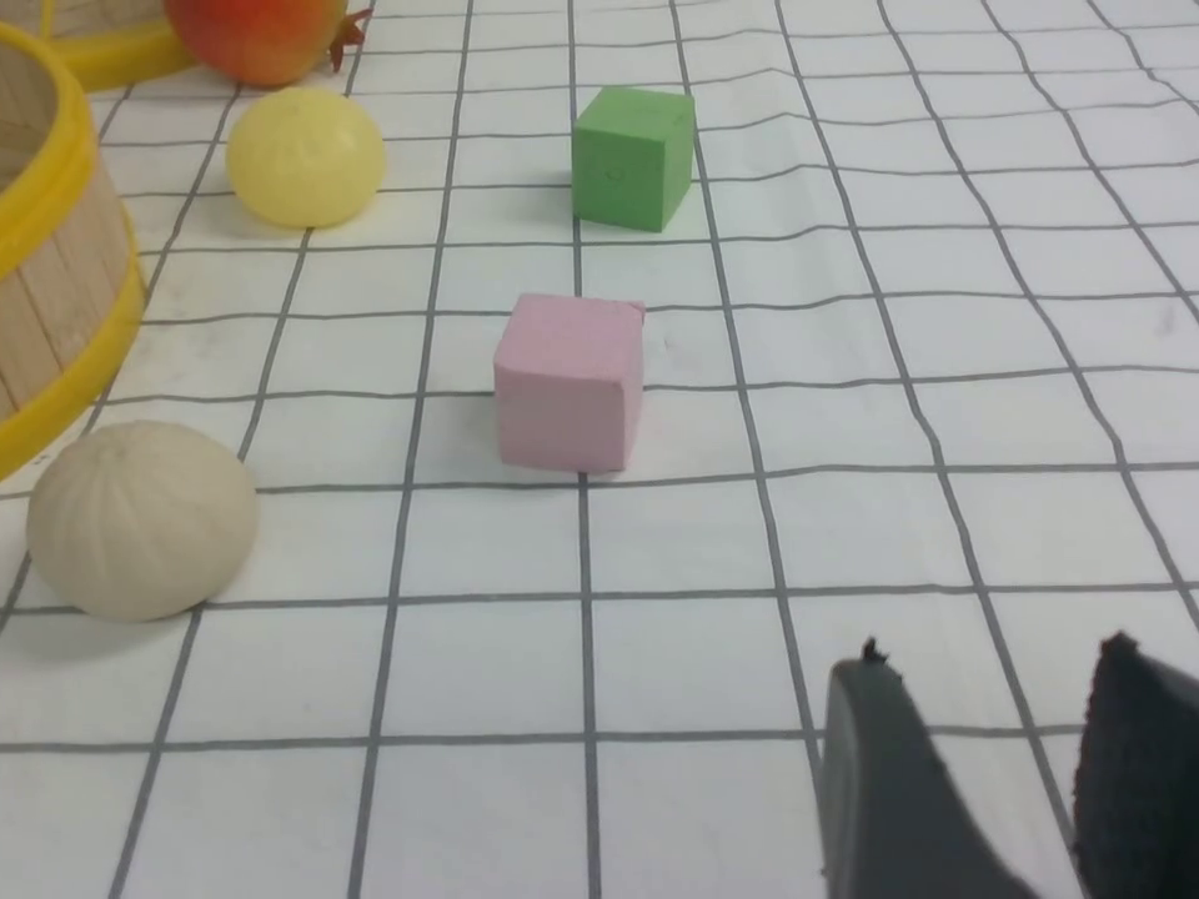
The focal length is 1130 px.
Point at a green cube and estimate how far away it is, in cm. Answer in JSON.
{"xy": [636, 122], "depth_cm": 37.9}
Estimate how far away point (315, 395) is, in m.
0.336
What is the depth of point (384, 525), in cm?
29.6
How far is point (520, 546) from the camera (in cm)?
28.8
